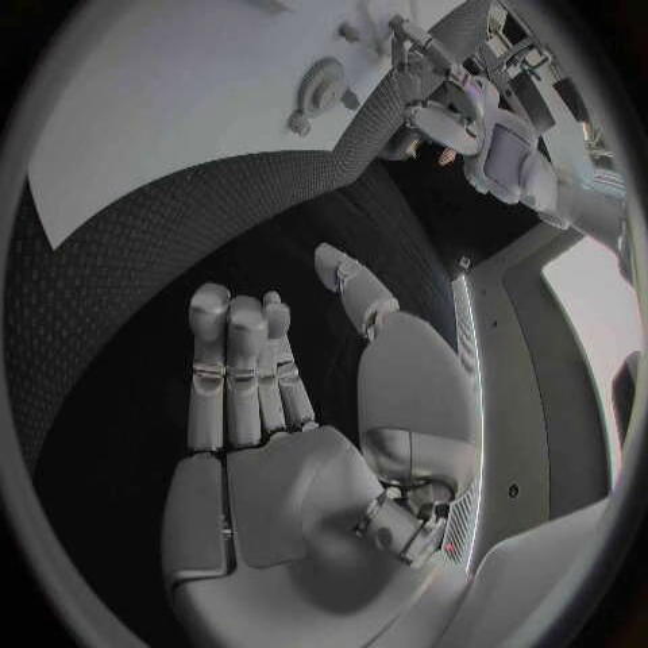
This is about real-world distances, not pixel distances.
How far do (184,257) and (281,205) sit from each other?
20.6cm

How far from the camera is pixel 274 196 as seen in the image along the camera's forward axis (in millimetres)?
271

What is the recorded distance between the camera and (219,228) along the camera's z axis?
209 millimetres

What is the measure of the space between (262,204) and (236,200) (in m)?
0.070

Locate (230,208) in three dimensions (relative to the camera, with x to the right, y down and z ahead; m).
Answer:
(-0.114, -0.118, 0.199)

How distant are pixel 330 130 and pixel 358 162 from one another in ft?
1.049

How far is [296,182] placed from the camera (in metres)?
0.295

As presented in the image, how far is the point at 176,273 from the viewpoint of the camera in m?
0.184

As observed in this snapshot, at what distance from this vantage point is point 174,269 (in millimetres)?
177

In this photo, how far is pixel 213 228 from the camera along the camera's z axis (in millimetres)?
199

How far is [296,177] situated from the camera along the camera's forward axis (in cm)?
28.0

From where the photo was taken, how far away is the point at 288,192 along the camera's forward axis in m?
0.300

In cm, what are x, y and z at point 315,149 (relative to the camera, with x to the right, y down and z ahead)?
(-0.6, -22.8, 24.4)

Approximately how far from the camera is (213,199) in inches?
6.35

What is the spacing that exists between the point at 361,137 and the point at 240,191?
0.326 m

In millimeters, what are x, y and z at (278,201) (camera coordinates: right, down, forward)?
(-73, -179, 299)

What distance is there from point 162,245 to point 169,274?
4.6 cm

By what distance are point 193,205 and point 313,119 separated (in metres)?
0.169
